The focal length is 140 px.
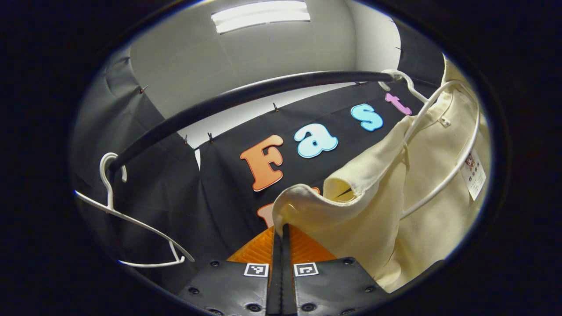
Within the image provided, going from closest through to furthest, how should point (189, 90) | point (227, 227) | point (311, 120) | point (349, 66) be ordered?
point (227, 227) < point (311, 120) < point (189, 90) < point (349, 66)

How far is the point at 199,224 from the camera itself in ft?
1.814

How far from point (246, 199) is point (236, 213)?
0.351 feet

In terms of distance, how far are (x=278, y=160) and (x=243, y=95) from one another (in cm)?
63.3

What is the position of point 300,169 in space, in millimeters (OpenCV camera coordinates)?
(101, 58, 713)

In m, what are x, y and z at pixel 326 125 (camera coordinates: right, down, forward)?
(0.273, -0.233, 0.796)

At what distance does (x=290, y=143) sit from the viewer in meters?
0.788

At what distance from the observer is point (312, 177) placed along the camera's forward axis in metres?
0.683

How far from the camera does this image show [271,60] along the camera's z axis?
4.580 feet

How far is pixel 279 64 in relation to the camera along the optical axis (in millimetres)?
1501

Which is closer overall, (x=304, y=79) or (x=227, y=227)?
(x=304, y=79)

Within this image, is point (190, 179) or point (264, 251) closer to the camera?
point (264, 251)

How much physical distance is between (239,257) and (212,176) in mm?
815

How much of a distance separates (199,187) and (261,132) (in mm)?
548

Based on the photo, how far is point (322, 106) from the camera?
2.880 ft

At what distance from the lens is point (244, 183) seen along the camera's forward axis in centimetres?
73.7

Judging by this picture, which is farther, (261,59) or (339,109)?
(261,59)

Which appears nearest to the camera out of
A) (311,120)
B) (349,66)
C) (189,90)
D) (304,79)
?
(304,79)

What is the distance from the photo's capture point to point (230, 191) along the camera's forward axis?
731mm

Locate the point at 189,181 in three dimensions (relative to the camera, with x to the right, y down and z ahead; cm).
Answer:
(-52.5, 14.1, 67.4)

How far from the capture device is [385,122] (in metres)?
0.690

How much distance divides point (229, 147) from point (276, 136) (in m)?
0.314

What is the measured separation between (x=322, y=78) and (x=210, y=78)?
1794 millimetres
